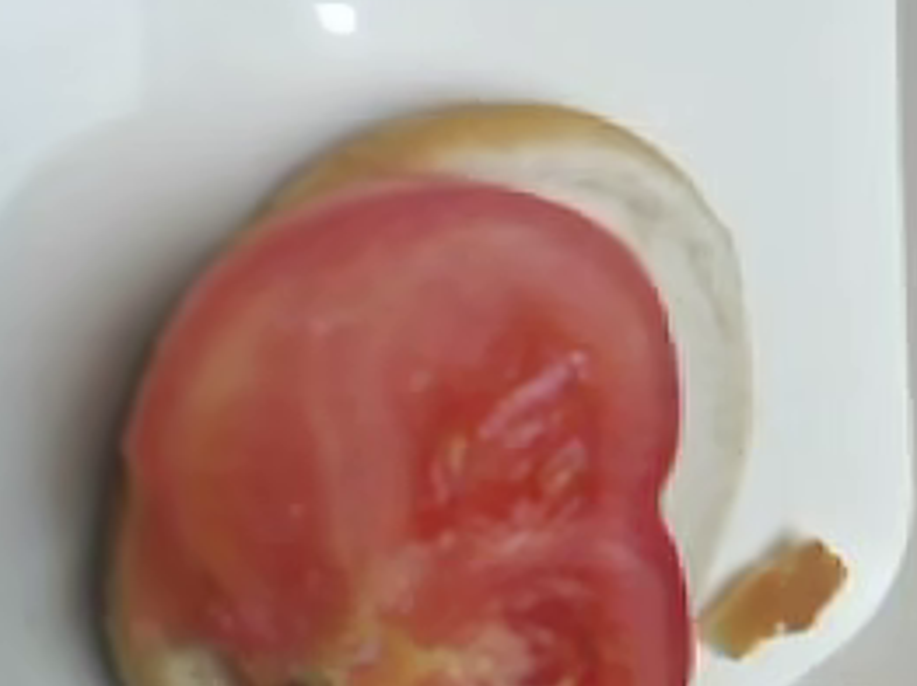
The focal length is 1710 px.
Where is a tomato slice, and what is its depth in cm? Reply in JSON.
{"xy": [411, 568], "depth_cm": 16.2}
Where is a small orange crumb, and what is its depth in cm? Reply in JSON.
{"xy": [775, 593], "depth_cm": 24.7}
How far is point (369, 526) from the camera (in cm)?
15.8
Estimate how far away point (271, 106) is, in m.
0.17
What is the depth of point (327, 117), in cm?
17.5
